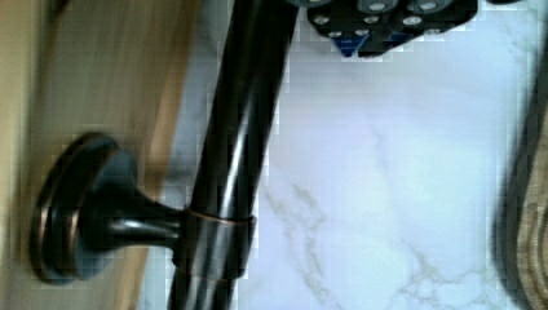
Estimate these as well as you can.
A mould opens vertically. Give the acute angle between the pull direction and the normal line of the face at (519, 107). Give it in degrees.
0°
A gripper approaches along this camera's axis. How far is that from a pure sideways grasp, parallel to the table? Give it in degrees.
88°
